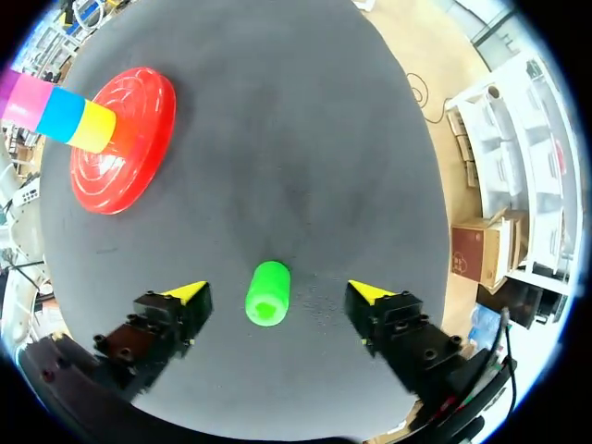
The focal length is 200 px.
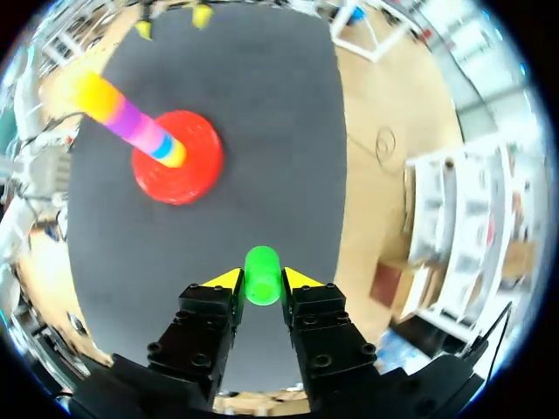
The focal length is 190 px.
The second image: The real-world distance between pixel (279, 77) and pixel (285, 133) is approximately 13.5 centimetres.
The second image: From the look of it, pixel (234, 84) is 31.1 centimetres from the camera.
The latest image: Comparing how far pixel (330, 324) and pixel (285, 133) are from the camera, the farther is pixel (285, 133).
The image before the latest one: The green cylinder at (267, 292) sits 10.2 centimetres from the camera.
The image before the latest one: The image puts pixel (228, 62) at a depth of 14.4 centimetres.
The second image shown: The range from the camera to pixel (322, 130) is 33.3 centimetres.
